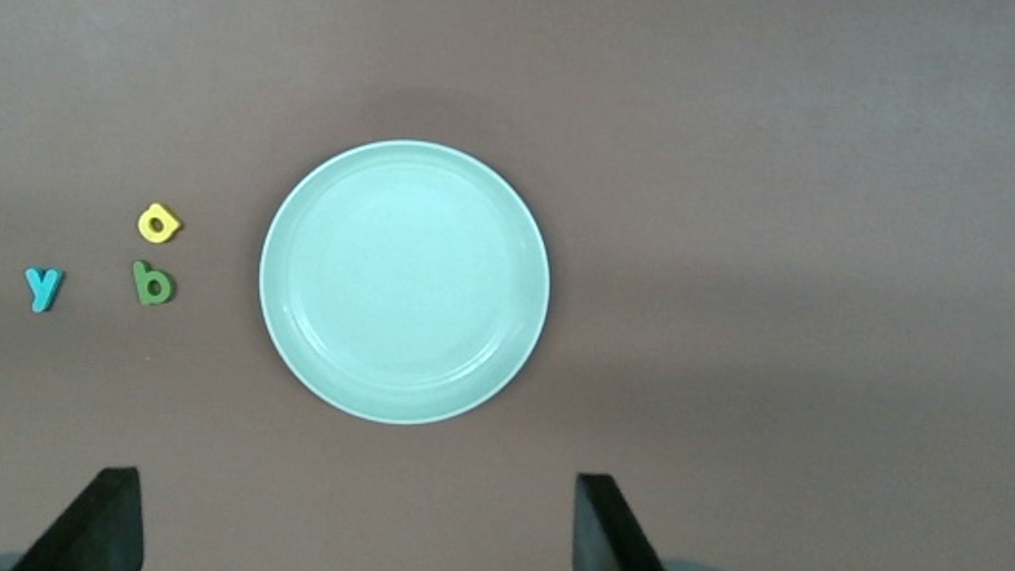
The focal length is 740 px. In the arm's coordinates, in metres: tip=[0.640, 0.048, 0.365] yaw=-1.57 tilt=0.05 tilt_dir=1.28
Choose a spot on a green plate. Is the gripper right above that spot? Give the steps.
Green plate: pixel (407, 283)
Spot straight below the gripper: (417, 253)
Gap right in the image ≈ -0.008 m
Gap up in the image ≈ -0.022 m
Image right, in the arm's axes = (cos(yaw), sin(yaw)) = (cos(-1.57), sin(-1.57)) = (0.001, -1.000)
Image up, in the arm's axes = (-sin(yaw), cos(yaw)) = (1.000, 0.001)
Move = gap right × image right + gap up × image up = -0.008 × (0.001, -1.000) + (-0.022) × (1.000, 0.001) = (-0.022, 0.008) m
Goal = tip + move = (0.640, 0.048) + (-0.022, 0.008) = (0.618, 0.056) m
Distance to move = √((-0.022)² + 0.008²) = 0.023 m
Lined up (within 0.02 m)? 0.023 ≥ 0.02, so no
